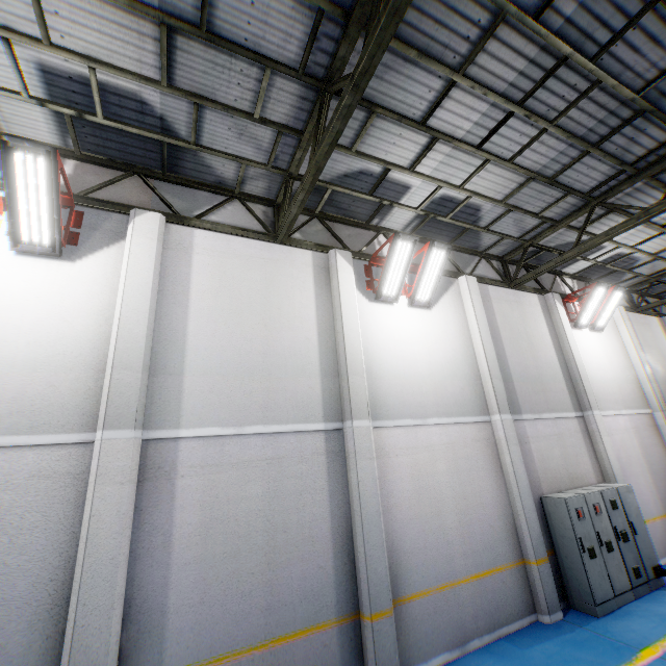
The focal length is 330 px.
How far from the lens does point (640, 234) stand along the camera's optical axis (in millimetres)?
10375

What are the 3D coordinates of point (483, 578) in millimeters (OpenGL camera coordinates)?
(3016, -4916, -6680)

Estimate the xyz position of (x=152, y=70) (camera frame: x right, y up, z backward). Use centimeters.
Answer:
(-272, 395, -501)

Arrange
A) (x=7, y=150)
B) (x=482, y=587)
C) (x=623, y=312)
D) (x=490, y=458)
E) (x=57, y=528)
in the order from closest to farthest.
(x=57, y=528)
(x=7, y=150)
(x=482, y=587)
(x=490, y=458)
(x=623, y=312)

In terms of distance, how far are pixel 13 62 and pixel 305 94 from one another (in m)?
4.16

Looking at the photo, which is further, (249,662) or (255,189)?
(255,189)

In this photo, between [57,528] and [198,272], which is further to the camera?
[198,272]

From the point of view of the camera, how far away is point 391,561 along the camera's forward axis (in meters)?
6.02

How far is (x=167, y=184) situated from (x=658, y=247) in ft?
49.1

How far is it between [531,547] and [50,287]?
10403 mm

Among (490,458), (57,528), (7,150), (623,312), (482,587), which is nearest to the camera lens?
(57,528)

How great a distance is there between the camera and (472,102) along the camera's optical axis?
589 centimetres

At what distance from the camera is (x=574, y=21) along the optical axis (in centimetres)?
486

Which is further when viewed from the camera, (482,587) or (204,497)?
(482,587)

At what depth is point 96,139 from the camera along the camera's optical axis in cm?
598

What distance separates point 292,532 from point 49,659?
316 centimetres

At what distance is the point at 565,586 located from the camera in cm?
735

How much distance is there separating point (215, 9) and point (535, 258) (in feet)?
36.0

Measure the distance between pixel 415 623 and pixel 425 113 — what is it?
9054 millimetres

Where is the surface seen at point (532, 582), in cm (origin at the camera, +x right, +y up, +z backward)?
(421, -527, -704)

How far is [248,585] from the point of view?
4992 mm

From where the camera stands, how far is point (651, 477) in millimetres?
10289

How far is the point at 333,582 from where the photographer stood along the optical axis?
5.50 m
